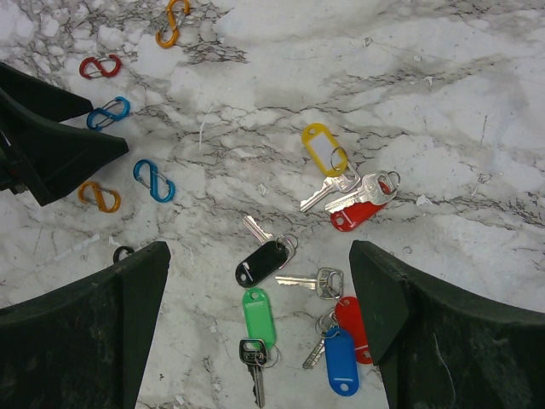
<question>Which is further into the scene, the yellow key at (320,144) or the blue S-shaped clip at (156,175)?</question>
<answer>the blue S-shaped clip</answer>
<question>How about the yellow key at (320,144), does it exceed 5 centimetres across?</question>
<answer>no</answer>
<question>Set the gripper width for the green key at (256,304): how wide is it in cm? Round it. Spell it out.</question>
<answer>two centimetres</answer>
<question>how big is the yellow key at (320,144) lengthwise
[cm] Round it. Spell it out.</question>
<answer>five centimetres</answer>
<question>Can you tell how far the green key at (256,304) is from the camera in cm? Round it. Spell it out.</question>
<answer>twenty-seven centimetres</answer>
